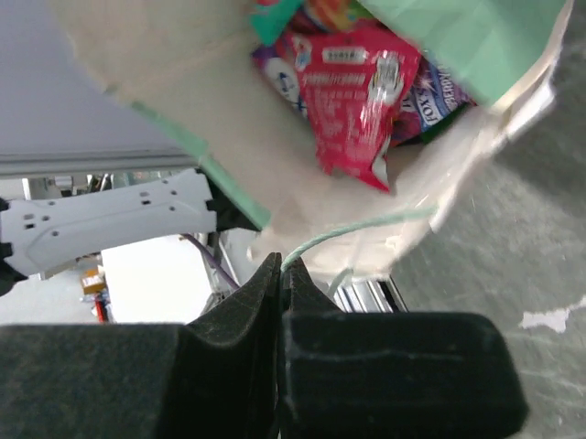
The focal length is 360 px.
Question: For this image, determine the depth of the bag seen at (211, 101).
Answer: 24.7 cm

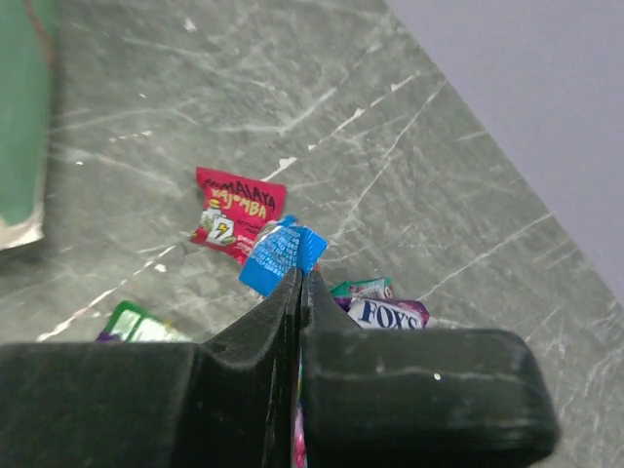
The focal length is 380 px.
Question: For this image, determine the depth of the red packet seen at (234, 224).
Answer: 33.9 cm

